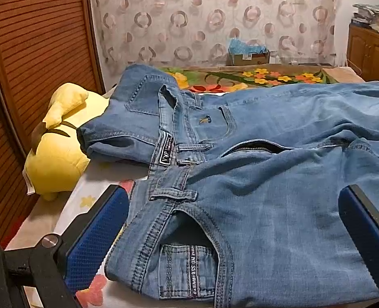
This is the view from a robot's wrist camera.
### Estimate the distance between the camera and the cardboard box at 248,58. Give it in m. Just the number.
1.815

### depth of the yellow plush toy at 56,147
Give it in m. Just the number.
0.541

### farther from camera: the spot at pixel 279,280 or the spot at pixel 340,81?
spot at pixel 340,81

### The spot at pixel 283,14 or the spot at pixel 275,271: which one is nearer the camera?
spot at pixel 275,271

### depth of the spot at pixel 36,108
Give it in m. Just the number.
0.766

